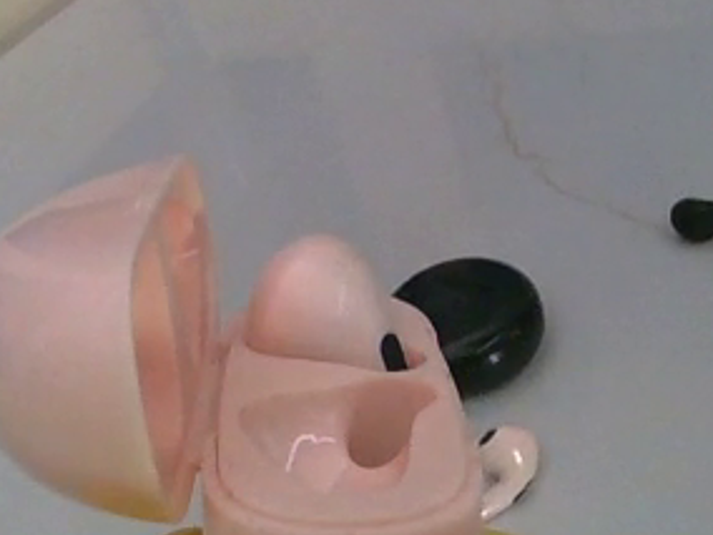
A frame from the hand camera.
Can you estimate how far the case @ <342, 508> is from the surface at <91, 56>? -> about 59.7 cm
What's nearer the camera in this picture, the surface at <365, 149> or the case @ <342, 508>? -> the case @ <342, 508>
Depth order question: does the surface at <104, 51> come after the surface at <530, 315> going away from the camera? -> yes
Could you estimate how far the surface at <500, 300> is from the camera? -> about 29.1 cm
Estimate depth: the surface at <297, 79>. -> about 50.0 cm
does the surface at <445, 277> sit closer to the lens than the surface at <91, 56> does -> yes
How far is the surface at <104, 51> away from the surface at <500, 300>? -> about 41.0 cm
